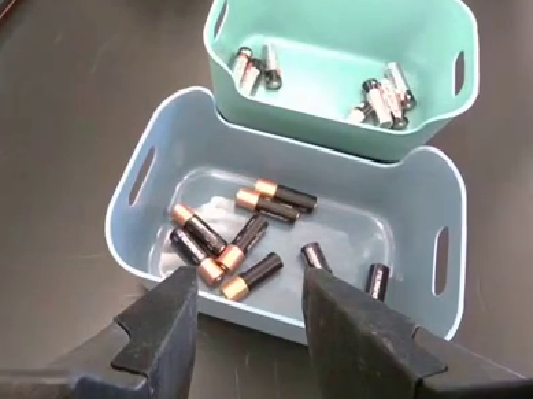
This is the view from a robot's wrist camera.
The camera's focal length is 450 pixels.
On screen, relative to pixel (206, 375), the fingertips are higher.
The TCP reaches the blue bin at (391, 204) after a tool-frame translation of 12.3 cm right, 5.0 cm down and 21.5 cm forward.
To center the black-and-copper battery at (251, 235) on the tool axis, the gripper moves 1.8 cm right and 6.9 cm down.
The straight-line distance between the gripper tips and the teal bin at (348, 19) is 37.4 cm.
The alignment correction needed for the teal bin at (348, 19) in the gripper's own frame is 11.5 cm right and 8.5 cm up.
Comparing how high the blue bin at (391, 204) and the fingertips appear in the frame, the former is higher.
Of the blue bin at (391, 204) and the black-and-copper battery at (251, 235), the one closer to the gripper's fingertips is the black-and-copper battery.
